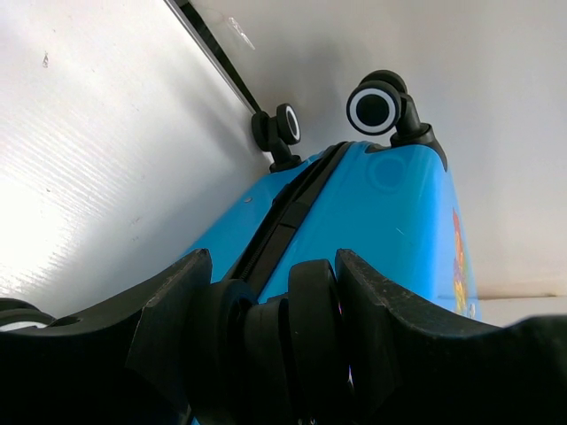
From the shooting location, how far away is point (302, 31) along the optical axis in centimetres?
38.3

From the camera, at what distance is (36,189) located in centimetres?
22.5

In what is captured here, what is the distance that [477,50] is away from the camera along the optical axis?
362 millimetres

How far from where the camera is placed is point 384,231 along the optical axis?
215 millimetres

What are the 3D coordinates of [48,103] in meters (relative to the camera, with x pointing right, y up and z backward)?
(-0.164, 0.083, -0.238)

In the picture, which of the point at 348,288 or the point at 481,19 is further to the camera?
the point at 481,19

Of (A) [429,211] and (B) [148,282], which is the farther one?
(A) [429,211]

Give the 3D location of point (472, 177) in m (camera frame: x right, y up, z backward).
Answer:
(0.295, 0.067, -0.524)

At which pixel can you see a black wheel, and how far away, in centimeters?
[305, 319], 9.4 centimeters

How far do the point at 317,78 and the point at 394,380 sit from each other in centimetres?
42.2

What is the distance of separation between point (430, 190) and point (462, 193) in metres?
0.356

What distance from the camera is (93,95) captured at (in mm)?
267

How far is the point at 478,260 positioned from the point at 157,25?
70.8cm

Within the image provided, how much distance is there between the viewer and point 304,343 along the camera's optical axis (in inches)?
3.59

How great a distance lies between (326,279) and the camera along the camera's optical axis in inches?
3.99

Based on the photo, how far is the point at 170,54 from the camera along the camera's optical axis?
13.54 inches

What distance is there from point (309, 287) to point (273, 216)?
16.6cm
